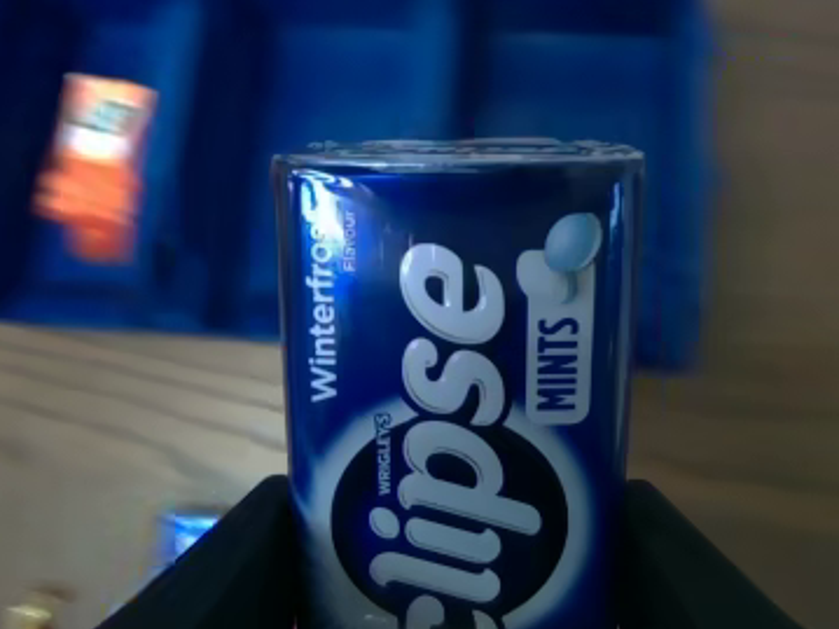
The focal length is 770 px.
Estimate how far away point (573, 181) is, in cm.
7.0
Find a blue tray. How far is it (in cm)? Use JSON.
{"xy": [246, 251], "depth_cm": 34.4}
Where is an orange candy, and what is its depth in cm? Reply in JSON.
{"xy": [103, 167], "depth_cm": 31.9}
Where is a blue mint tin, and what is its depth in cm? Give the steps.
Pixel: (456, 356)
Edges: (288, 399), (627, 399)
Size in pixels = 627 - 288 = 339 px
Physical size ≈ 3.3 cm
Depth = focal length · physical size / size in pixels = 770 · 3.3 / 339 = 7.5 cm
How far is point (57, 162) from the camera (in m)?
0.355
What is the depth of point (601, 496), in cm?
7.5
